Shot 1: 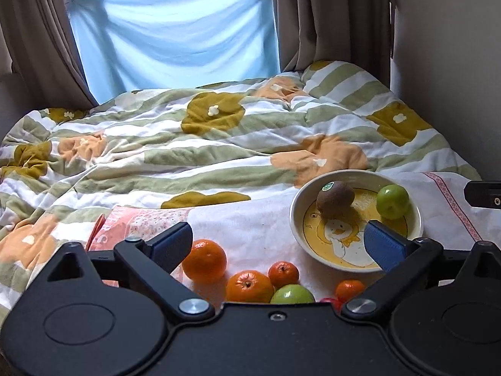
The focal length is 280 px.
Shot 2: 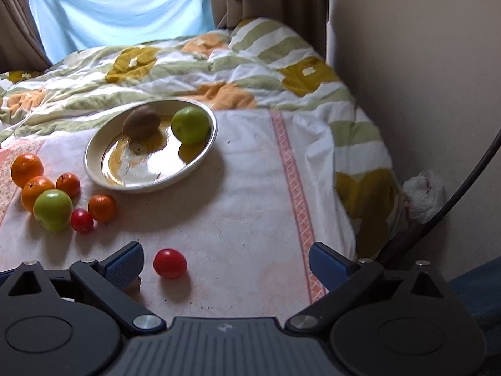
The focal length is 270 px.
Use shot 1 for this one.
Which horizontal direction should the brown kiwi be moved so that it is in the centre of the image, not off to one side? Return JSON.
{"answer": "left"}
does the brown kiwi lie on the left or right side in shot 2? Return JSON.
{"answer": "left"}
